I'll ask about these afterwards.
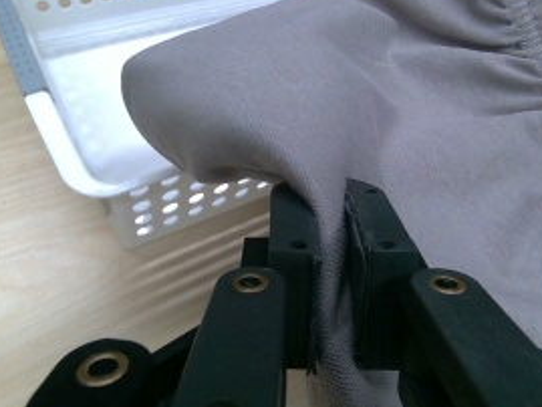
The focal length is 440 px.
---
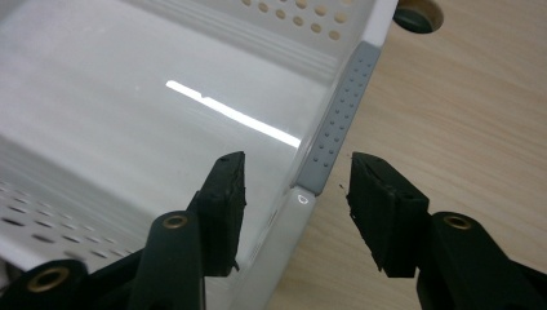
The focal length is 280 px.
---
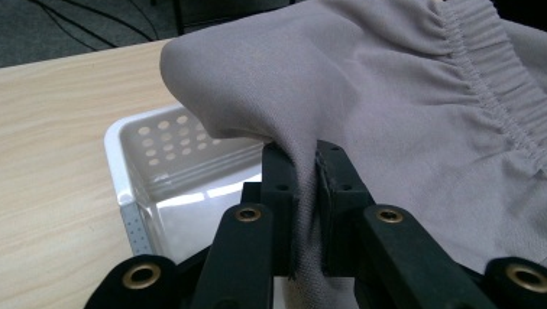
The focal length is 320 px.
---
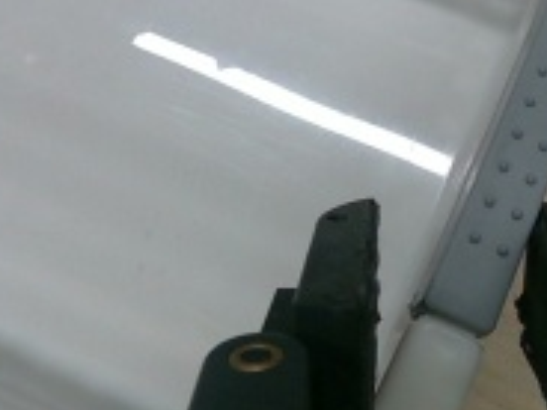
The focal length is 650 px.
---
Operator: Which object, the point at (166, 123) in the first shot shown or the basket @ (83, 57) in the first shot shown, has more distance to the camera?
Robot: The basket @ (83, 57) in the first shot shown, by depth.
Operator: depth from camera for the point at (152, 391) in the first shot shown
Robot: I'd estimate 2.4 inches.
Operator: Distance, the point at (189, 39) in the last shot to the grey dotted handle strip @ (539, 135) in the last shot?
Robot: Close to 5.8 inches.
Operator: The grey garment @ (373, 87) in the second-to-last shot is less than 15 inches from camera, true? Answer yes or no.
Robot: yes
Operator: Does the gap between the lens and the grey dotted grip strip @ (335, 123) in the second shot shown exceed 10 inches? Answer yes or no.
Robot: no
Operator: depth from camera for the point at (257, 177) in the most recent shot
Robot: Roughly 7.4 inches.
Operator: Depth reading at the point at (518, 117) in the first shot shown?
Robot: The camera is 6.5 inches from the point at (518, 117) in the first shot shown.
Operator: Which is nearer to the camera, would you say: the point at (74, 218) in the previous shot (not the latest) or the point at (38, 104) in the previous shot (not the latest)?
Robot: The point at (74, 218) in the previous shot (not the latest) is nearer.
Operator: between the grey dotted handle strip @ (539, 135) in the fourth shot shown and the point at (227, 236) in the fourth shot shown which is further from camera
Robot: I think the point at (227, 236) in the fourth shot shown.
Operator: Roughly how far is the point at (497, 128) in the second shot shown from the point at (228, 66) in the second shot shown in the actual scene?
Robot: The distance is about 8.4 inches.
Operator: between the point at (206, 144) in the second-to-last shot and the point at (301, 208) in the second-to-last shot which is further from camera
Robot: The point at (206, 144) in the second-to-last shot.
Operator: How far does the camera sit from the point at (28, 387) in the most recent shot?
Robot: It's 7.0 inches away.
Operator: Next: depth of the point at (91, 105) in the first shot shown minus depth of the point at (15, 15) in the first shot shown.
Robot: Depth difference is 3.2 inches.
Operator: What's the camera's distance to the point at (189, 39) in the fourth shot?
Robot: The depth is 8.2 inches.
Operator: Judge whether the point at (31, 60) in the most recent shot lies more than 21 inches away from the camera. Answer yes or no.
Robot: no
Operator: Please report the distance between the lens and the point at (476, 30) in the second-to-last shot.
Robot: Somewhere near 6.7 inches.
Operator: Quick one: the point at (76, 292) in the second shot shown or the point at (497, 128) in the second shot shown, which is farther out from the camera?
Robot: The point at (497, 128) in the second shot shown, it's more distant.
